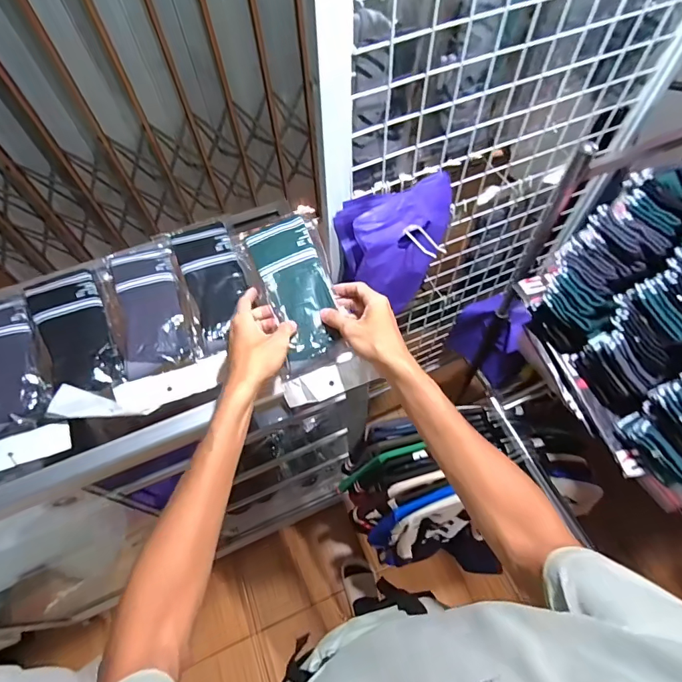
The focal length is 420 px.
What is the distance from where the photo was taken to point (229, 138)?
1.712 m

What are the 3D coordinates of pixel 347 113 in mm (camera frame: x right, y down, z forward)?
(8, -281, 520)

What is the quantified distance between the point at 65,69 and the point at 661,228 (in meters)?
1.606

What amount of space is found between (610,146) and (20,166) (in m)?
1.807

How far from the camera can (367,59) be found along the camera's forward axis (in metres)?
0.492

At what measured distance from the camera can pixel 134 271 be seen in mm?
671

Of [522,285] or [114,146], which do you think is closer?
[522,285]

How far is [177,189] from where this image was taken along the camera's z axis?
180.2 cm

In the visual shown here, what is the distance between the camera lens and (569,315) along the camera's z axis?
53.1 centimetres

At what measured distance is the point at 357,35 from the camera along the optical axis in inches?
18.21

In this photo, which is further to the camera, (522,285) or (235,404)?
(522,285)

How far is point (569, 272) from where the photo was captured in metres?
0.531

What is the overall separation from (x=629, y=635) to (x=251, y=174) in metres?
1.915

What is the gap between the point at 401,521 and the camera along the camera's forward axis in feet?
2.701

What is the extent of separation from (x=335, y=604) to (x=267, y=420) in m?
0.675

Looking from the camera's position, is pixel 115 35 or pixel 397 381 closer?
pixel 397 381

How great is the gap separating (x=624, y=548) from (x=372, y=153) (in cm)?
150.5

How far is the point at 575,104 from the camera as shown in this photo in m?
0.688

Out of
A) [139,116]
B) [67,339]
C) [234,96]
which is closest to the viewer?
[67,339]

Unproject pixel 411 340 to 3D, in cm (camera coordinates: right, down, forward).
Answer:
(18.7, -0.1, 111.5)

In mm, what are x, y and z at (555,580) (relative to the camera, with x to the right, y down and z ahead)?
(181, 201, 355)

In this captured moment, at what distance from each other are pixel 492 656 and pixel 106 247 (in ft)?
6.735

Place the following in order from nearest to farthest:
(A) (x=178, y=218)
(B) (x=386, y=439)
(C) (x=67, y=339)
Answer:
(C) (x=67, y=339) → (B) (x=386, y=439) → (A) (x=178, y=218)
